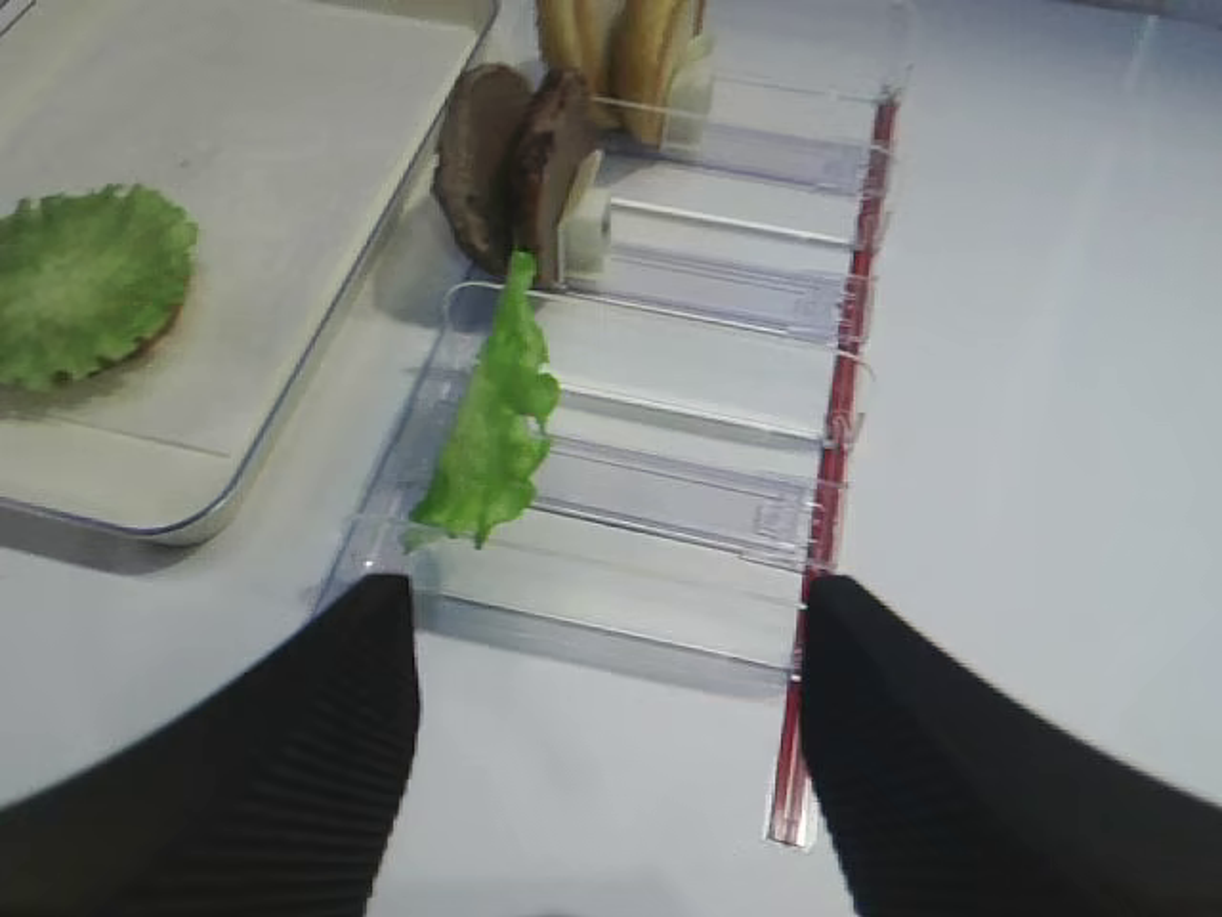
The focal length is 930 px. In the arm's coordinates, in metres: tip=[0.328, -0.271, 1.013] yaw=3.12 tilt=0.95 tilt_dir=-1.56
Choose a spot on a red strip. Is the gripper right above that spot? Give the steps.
Red strip: at (791, 788)
Going straight down, the gripper lands at: (635, 866)
Offset right in the picture ≈ 0.053 m
Offset up in the picture ≈ 0.025 m
Picture right, in the arm's axes = (cos(yaw), sin(yaw)) = (cos(3.12), sin(3.12)) = (-1.000, 0.022)
Picture up, in the arm's axes = (-sin(yaw), cos(yaw)) = (-0.022, -1.000)
Move = offset right · picture right + offset up · picture up = 0.053 · (-1.000, 0.022) + 0.025 · (-0.022, -1.000) = (-0.054, -0.024) m
New position = tip + move = (0.328, -0.271) + (-0.054, -0.024) = (0.274, -0.295) m
Length of the move = √((-0.054)² + (-0.024)²) = 0.059 m
Lined up (within 0.02 m)? 0.059 ≥ 0.02, so no
